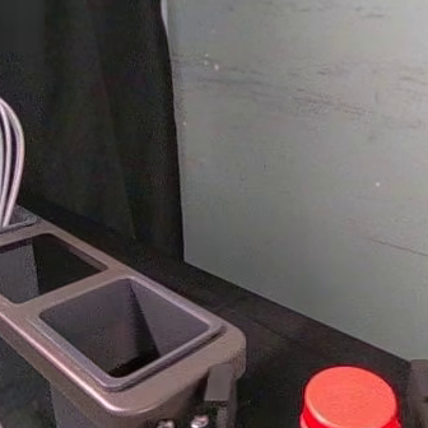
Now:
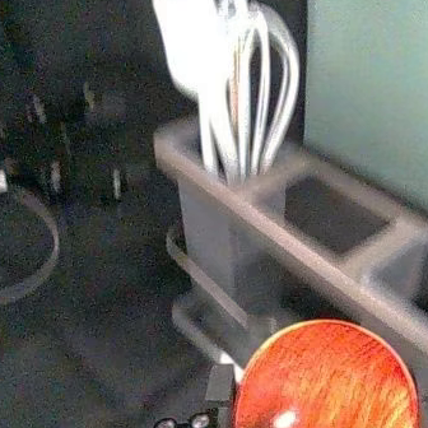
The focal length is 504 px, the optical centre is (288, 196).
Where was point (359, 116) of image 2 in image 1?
[231, 230]
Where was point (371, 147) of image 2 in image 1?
[245, 260]
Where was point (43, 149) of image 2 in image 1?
out of view
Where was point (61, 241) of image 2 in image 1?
out of view
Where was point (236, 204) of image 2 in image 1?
out of view
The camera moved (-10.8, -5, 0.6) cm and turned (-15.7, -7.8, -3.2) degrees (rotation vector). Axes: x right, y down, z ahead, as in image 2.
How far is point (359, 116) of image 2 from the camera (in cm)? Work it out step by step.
Match in image 1: (231, 230)
Lens distortion: small
Without the rotation = (231, 230) rotated by (15.7, 7.8, 3.2) degrees = (302, 89)
Shift in x = 302 − 359 = -57 px
Pixels from centre = 302 − 288 = 14 px
Depth = (focal length × move right − pixels from centre × move ahead) / shift = (504 × (-10.8) − 14 × 0.6) / (-57) = (-5443.2 − 8.4) / (-57) = -5451.6 / (-57) = 95.6 cm
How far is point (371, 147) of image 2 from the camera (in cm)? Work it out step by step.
Match in image 1: (245, 260)
Lens distortion: small
Without the rotation = (245, 260) rotated by (15.7, 7.8, 3.2) degrees = (314, 120)
Shift in x = 314 − 371 = -57 px
Pixels from centre = 314 − 288 = 26 px
Depth = (focal length × move right − pixels from centre × move ahead) / shift = (504 × (-10.8) − 26 × 0.6) / (-57) = (-5443.2 − 15.6) / (-57) = -5458.8 / (-57) = 95.8 cm
